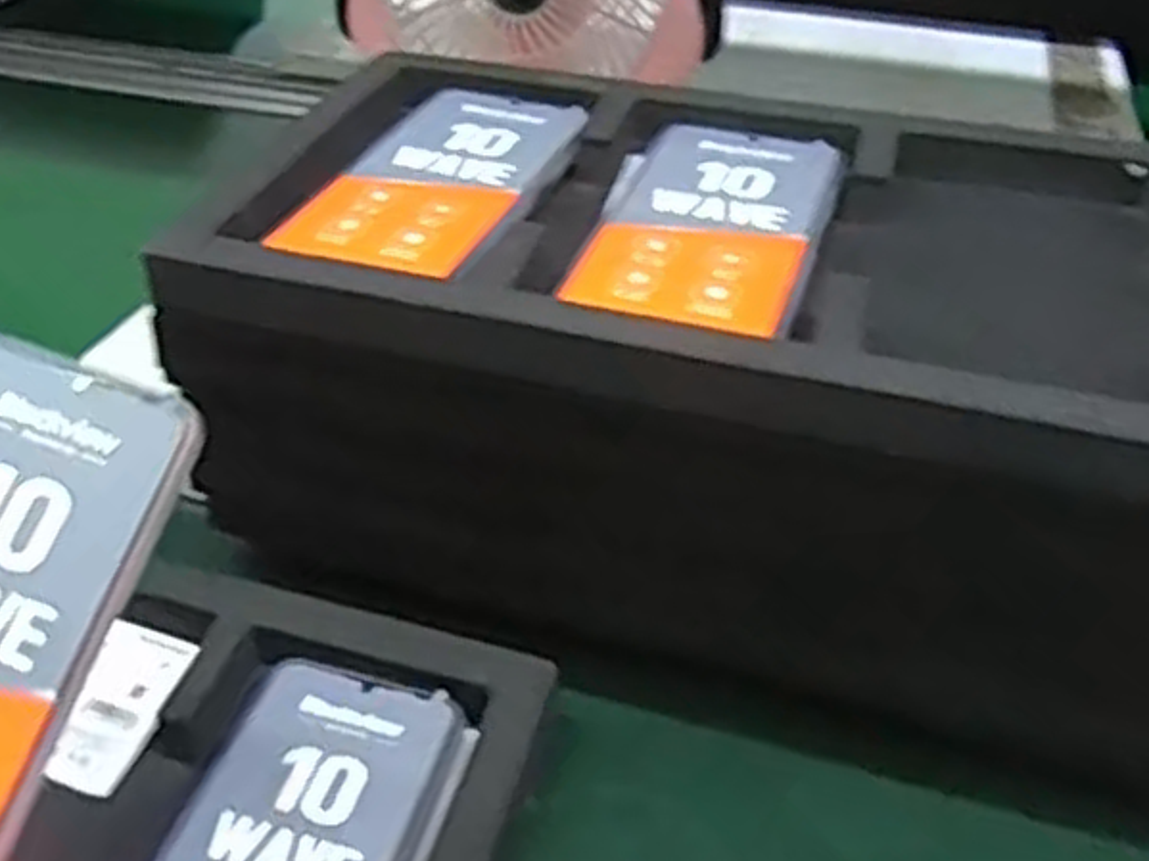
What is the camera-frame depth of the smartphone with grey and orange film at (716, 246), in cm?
48.1
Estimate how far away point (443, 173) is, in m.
0.515
